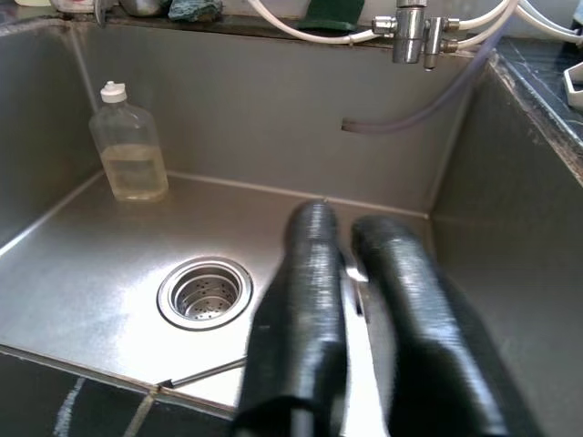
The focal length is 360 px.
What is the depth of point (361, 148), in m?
0.488
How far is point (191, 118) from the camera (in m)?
0.521
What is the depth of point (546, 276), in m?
0.202
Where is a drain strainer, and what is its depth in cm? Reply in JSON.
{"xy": [205, 291], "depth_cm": 43.3}
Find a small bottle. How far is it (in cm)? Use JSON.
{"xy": [122, 127], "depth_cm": 47.7}
